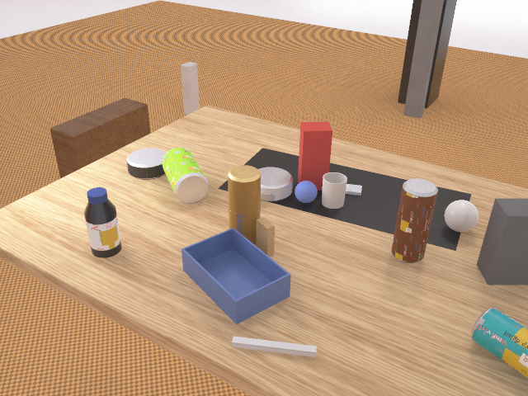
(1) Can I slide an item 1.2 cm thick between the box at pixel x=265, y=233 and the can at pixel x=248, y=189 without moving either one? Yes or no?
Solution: no
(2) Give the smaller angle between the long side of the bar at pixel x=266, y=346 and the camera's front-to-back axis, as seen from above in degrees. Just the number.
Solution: 82
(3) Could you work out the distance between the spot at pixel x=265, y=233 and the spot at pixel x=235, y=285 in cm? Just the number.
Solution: 10.0
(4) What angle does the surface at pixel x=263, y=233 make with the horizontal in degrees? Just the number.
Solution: 90
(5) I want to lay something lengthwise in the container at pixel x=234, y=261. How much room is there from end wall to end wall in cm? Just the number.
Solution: 14.2
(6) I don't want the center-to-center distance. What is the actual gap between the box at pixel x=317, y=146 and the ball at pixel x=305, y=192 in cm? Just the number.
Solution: 1.7
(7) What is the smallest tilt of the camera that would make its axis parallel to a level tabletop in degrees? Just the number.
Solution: 31
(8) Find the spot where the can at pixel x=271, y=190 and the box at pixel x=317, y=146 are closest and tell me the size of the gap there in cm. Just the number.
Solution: 1.7
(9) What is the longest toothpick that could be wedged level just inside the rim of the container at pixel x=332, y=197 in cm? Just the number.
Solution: 4.2
